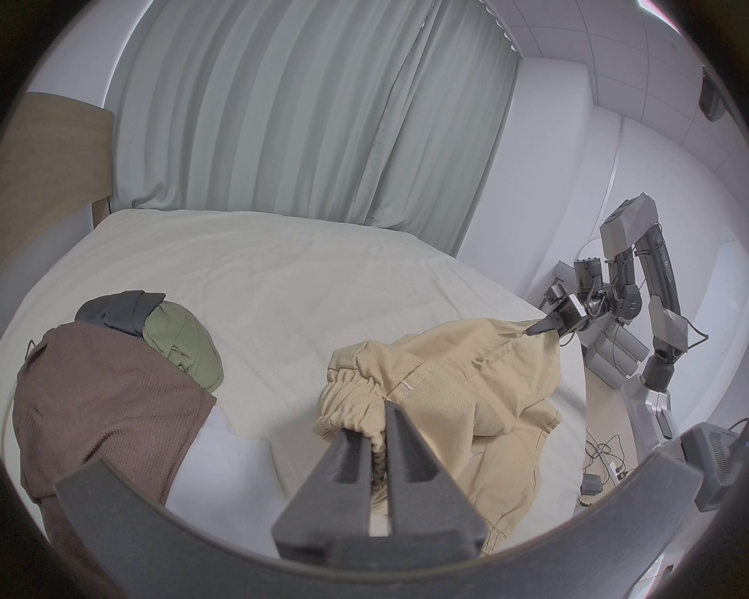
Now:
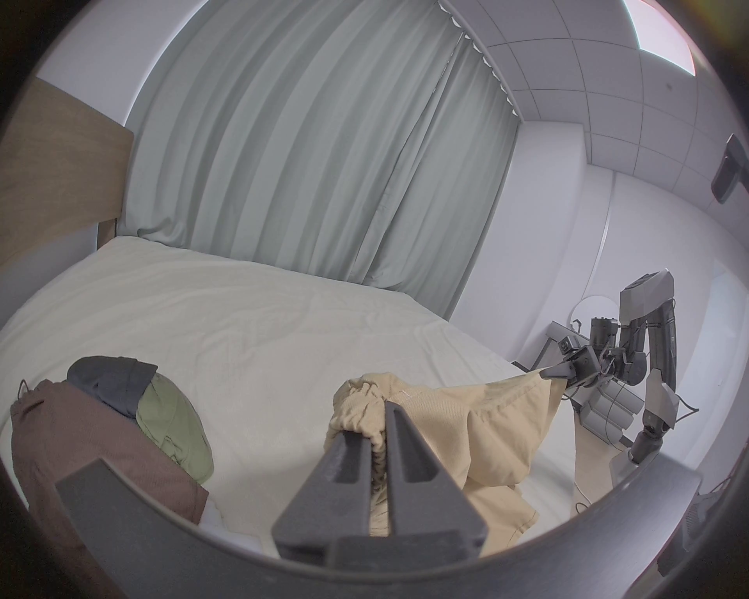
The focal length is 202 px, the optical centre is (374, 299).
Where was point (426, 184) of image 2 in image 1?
[423, 119]
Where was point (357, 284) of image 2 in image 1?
[359, 225]
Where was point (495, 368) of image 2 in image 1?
[503, 298]
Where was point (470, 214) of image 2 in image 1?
[471, 150]
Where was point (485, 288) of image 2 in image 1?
[490, 227]
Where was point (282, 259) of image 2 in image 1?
[280, 204]
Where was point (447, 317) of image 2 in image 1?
[454, 254]
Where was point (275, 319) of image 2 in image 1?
[279, 252]
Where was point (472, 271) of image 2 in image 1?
[476, 209]
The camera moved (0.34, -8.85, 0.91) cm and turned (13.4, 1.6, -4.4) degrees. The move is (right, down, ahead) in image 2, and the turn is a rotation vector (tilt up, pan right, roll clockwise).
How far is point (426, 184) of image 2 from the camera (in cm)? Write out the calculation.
Same point in image 1: (423, 119)
Lens distortion: too large to triangulate
Estimated depth ≈ 135.6 cm
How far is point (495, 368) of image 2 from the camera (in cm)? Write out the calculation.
Same point in image 1: (503, 298)
Lens distortion: too large to triangulate
Estimated depth ≈ 82.7 cm
